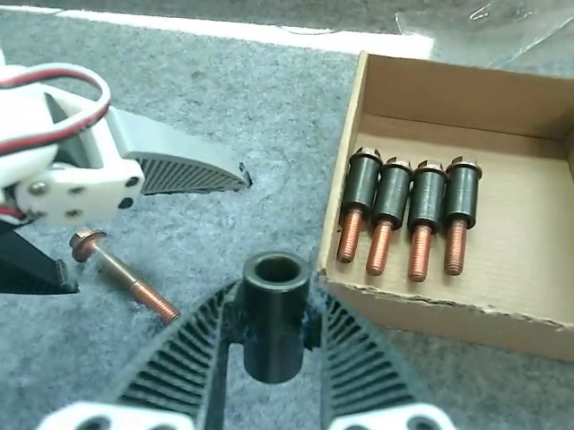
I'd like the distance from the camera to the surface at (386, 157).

26.8 cm

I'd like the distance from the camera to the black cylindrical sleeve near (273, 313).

11.2 cm

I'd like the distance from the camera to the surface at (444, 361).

19.8 cm

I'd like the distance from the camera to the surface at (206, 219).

24.3 cm

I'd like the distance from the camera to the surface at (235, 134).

28.0 cm

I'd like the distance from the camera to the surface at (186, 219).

24.3 cm

